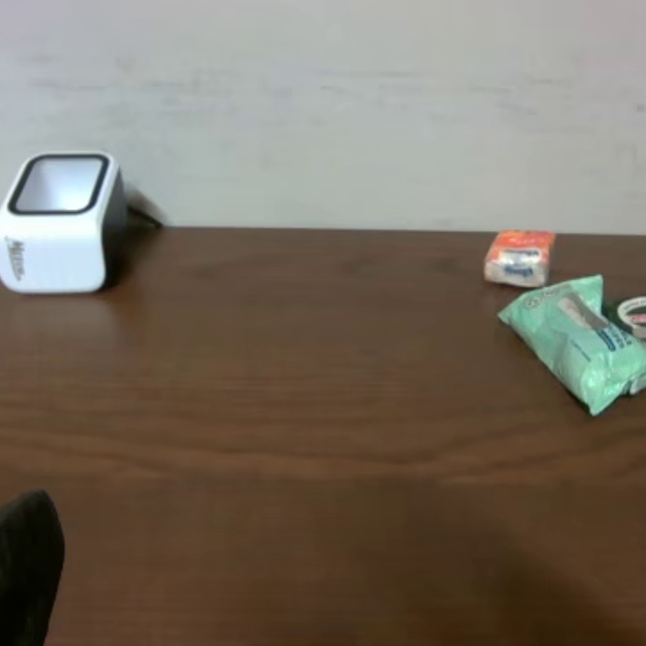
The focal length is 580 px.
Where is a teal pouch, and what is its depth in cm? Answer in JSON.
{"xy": [598, 359], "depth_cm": 36.5}
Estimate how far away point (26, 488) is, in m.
0.311
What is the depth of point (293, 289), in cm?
50.2
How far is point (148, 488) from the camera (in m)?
0.312
